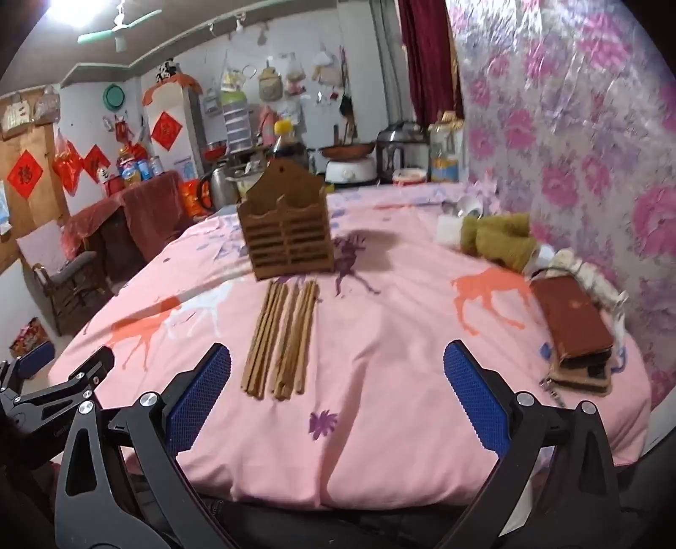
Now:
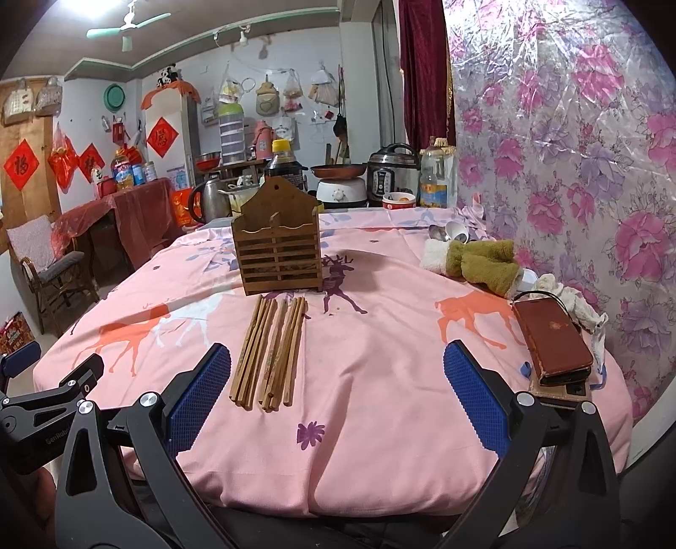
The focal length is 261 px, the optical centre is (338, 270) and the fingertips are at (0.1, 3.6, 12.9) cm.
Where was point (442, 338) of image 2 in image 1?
[458, 319]
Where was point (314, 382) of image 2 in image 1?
[326, 368]
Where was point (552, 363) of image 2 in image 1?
[572, 345]
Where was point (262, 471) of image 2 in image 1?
[273, 464]
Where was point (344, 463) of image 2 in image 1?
[358, 453]
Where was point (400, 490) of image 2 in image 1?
[415, 481]
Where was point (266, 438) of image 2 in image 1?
[278, 429]
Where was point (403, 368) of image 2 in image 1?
[419, 350]
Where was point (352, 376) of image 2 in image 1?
[366, 360]
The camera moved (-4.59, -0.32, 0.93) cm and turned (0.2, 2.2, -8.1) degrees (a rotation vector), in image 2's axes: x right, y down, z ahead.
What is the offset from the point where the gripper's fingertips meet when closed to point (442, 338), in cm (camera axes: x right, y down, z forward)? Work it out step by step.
Same point in image 1: (458, 319)
Lens distortion: too large to triangulate
Depth by eye ≈ 31.3 cm
Right of the camera ≈ 13.6 cm
Down from the camera ≈ 8.9 cm
From the fingertips = (right, down, depth) − fingertips = (13.6, 8.9, 31.3) − (0.1, 3.6, 12.9) = (13.5, 5.3, 18.4) cm
Is that point where the fingertips would close? no
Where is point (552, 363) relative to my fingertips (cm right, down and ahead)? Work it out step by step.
Same point in image 1: (572, 345)
Lens distortion: too large to triangulate
Depth by eye ≈ 19.9 cm
Right of the camera ≈ 23.5 cm
Down from the camera ≈ 10.2 cm
From the fingertips = (right, down, depth) − fingertips = (23.5, 10.2, 19.9) − (0.1, 3.6, 12.9) = (23.4, 6.6, 7.0) cm
Is that point where the fingertips would close? no
